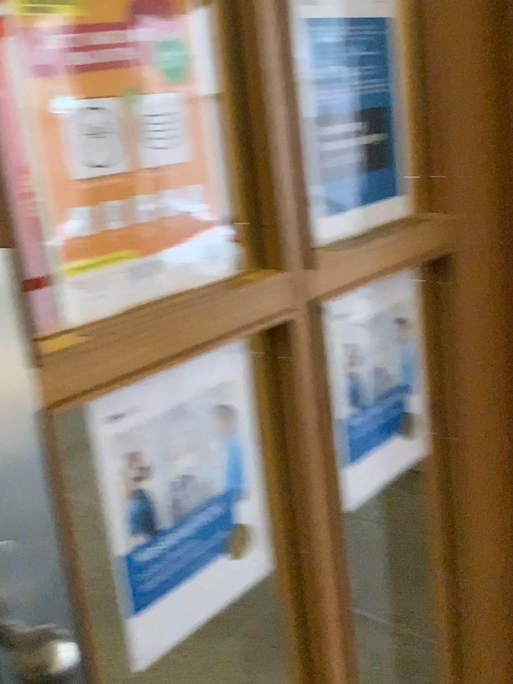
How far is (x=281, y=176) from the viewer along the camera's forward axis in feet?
2.78

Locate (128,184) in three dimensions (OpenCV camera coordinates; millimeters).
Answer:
(-120, -148, 722)

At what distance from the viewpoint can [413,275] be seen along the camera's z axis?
3.54 ft

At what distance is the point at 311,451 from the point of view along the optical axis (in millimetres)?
942

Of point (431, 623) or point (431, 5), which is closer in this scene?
point (431, 5)

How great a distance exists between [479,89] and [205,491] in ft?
2.29

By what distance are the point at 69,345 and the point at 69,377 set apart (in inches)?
1.1

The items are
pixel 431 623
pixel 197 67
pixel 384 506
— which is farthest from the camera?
pixel 384 506

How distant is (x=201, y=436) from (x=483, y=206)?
1.95 ft

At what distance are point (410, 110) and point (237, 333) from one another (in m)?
0.44

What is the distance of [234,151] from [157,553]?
448 millimetres

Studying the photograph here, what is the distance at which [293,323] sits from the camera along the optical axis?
2.95ft

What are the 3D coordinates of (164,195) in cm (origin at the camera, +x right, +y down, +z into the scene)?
(-9, -15, 76)

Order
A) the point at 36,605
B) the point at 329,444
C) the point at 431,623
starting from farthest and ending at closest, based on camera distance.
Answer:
the point at 431,623 → the point at 329,444 → the point at 36,605

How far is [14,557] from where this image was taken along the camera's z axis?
0.64 m

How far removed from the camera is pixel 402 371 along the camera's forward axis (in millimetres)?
1119

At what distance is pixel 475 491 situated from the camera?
1.27 meters

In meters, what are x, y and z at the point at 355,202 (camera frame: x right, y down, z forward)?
(0.13, -0.18, 0.99)

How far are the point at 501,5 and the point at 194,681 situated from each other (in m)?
1.73

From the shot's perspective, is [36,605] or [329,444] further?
[329,444]

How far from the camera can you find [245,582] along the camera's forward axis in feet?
3.05

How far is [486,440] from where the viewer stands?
1270 mm

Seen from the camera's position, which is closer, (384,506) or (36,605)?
(36,605)
